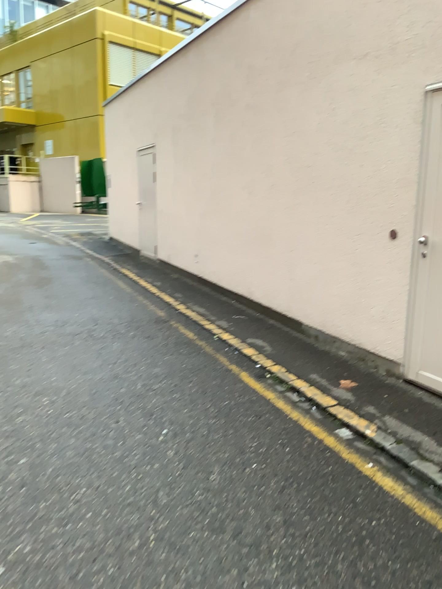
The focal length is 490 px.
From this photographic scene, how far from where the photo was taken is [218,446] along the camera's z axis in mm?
2826

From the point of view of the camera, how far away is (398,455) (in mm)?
2807

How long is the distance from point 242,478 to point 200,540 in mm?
512

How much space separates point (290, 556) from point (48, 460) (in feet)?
4.39

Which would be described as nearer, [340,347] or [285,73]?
[340,347]

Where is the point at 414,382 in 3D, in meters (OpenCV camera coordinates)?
(1.43, 0.69, 3.59)

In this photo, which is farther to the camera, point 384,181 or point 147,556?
point 384,181

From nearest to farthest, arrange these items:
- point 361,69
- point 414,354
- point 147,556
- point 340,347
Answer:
point 147,556 < point 414,354 < point 361,69 < point 340,347

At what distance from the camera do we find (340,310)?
169 inches

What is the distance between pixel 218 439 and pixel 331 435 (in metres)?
0.71

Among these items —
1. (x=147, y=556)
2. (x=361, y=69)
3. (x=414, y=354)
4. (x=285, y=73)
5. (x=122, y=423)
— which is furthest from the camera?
(x=285, y=73)

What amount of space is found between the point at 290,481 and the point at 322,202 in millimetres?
2656

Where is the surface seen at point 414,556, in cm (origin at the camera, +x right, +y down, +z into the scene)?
(81, 112, 204)

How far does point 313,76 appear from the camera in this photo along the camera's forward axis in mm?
4422

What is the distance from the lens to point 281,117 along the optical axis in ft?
16.1

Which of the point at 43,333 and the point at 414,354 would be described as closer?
the point at 414,354

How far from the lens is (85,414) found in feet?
10.2

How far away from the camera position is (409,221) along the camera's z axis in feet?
11.5

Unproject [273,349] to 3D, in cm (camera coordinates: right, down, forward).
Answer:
(49, 56, 446)

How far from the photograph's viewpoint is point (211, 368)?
4051 millimetres

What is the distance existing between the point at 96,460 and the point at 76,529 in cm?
54

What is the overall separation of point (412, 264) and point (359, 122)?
4.12 ft

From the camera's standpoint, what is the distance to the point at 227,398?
350cm
